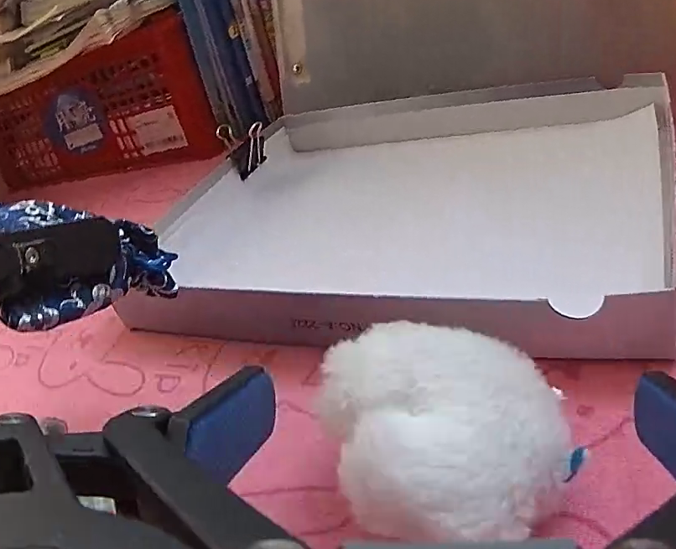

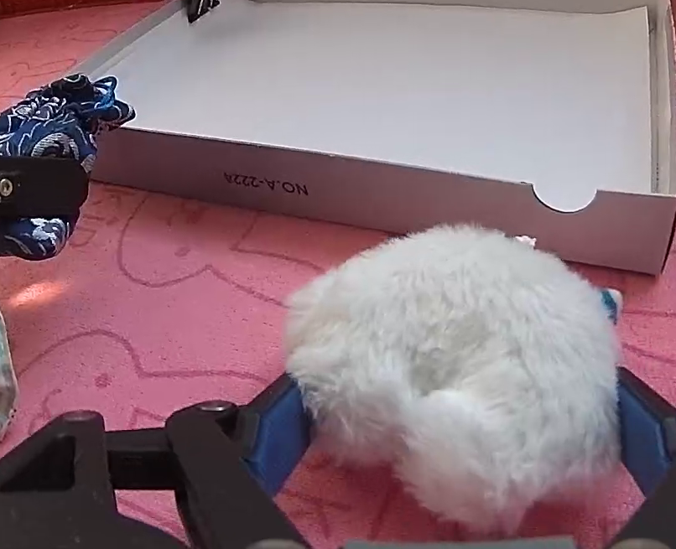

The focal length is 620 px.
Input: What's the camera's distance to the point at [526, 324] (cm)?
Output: 12.3
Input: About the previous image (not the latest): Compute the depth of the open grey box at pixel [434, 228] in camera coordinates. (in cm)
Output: 34.1
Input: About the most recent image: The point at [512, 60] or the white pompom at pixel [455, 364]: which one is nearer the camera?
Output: white pompom at pixel [455, 364]
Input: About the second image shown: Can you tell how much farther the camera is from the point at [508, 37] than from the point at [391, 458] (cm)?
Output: 20.6
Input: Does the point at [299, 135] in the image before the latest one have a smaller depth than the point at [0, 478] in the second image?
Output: no
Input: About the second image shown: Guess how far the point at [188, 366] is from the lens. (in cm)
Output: 20.0
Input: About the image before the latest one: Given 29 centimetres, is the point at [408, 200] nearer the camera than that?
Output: no
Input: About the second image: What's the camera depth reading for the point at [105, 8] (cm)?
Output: 50.6
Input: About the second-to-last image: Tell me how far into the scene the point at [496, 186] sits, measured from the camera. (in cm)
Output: 35.7
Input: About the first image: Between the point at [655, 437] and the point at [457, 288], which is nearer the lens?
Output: point at [655, 437]
